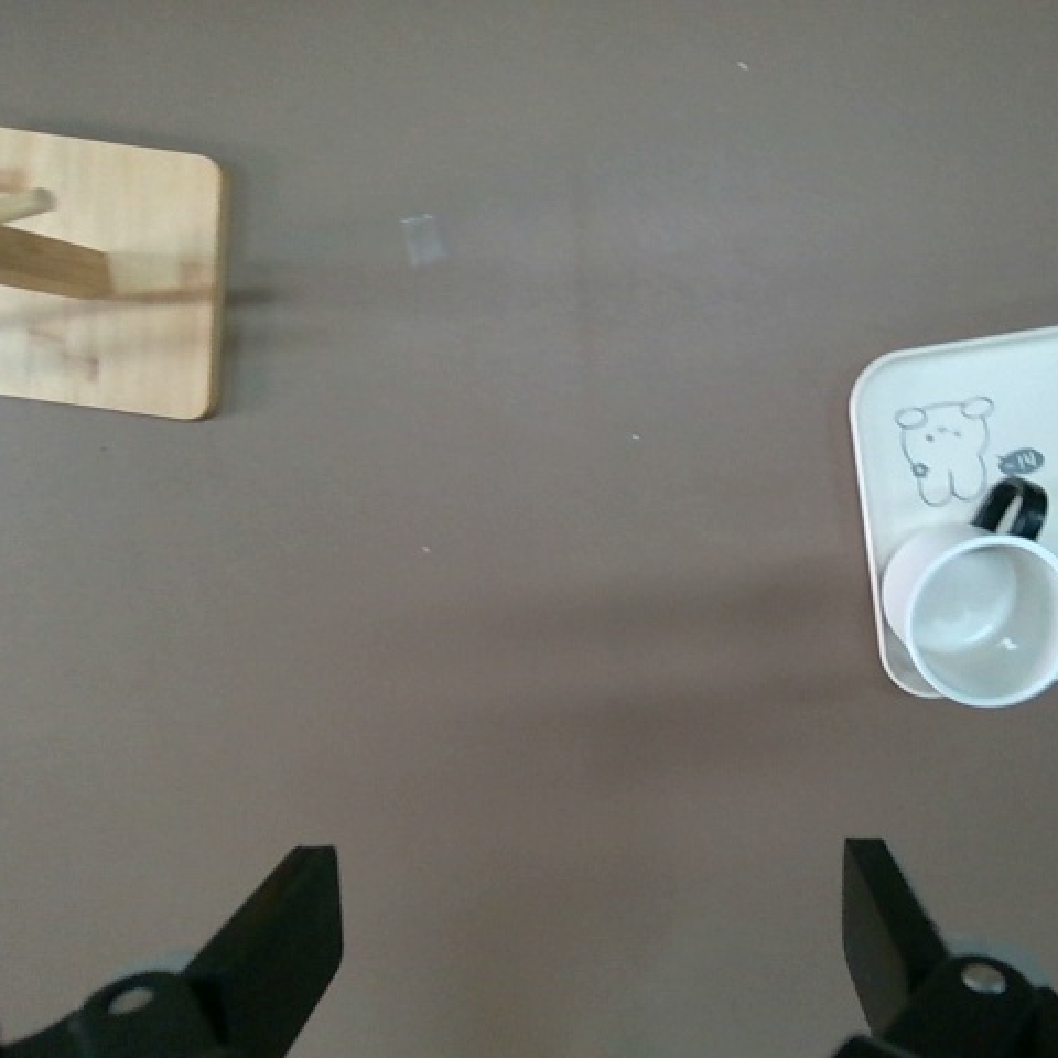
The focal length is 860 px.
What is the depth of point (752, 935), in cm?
58.3
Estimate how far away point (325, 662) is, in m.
0.564
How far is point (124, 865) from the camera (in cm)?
59.0
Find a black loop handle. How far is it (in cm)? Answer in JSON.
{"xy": [1008, 490], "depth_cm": 50.7}
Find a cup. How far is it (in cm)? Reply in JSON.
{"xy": [979, 600], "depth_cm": 54.2}
